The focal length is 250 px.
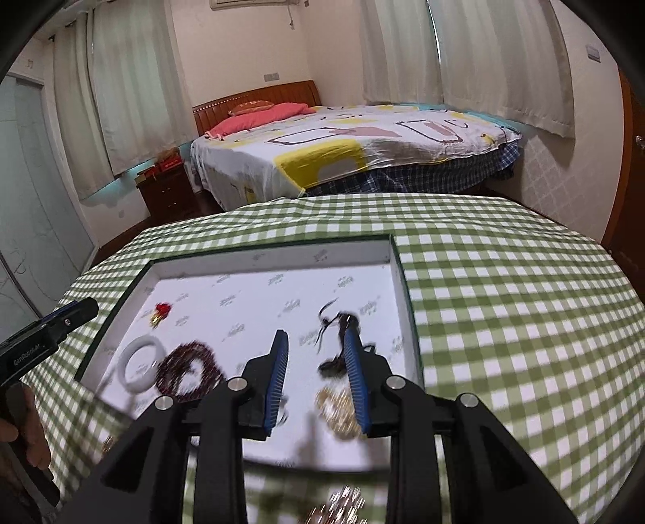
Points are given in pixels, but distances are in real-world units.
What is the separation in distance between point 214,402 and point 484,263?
29.1cm

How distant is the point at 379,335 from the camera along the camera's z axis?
197 mm

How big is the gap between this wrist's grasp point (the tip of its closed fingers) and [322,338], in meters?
0.078

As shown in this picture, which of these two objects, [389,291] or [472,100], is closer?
[389,291]

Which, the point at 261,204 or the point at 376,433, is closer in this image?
the point at 376,433

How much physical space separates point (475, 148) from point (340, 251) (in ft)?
3.068

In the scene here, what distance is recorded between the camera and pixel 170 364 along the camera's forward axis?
19.3 centimetres

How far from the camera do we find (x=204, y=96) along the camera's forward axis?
1.774m

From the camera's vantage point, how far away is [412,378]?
0.146m

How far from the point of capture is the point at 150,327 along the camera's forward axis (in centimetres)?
24.9

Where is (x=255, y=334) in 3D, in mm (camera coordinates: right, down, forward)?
(-55, 54, 220)

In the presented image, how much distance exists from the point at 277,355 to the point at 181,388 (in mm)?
149

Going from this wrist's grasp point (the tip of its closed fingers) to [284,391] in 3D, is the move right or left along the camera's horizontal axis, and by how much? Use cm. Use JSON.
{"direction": "left", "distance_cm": 2.4}

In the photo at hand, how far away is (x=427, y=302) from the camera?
0.701 feet

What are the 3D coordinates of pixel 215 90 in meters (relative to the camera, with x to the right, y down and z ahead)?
(-0.985, -1.856, 1.798)

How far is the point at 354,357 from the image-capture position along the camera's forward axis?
9.7cm

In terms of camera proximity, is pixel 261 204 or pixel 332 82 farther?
pixel 332 82

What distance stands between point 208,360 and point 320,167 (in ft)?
1.489

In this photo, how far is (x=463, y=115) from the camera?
1.015 meters

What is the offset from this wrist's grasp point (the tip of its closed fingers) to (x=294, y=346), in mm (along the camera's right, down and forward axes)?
(-19, 23, 75)

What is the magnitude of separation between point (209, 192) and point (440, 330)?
2485 millimetres

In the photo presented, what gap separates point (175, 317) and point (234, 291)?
0.265 ft

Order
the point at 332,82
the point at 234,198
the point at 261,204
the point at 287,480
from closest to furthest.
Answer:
the point at 287,480 → the point at 261,204 → the point at 234,198 → the point at 332,82

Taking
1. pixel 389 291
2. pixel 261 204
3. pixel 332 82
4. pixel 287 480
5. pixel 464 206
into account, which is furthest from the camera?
pixel 332 82

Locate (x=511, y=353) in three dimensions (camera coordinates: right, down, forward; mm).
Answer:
(166, 65, 152)

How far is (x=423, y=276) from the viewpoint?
0.240 metres

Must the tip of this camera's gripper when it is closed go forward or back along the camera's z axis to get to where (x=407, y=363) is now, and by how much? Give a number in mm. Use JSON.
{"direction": "forward", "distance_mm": 35}
